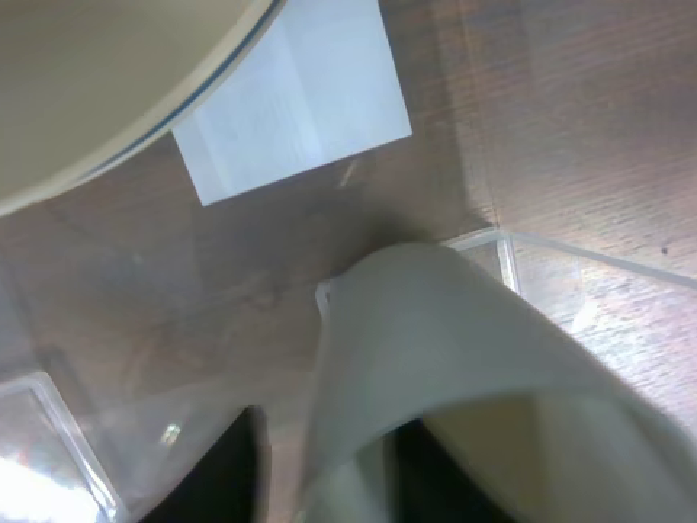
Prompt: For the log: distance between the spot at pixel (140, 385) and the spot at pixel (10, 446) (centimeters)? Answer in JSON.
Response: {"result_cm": 5.6}

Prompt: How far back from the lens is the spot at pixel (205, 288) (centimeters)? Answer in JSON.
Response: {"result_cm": 16.4}

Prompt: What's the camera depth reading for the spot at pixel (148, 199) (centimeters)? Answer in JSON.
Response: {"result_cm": 15.2}

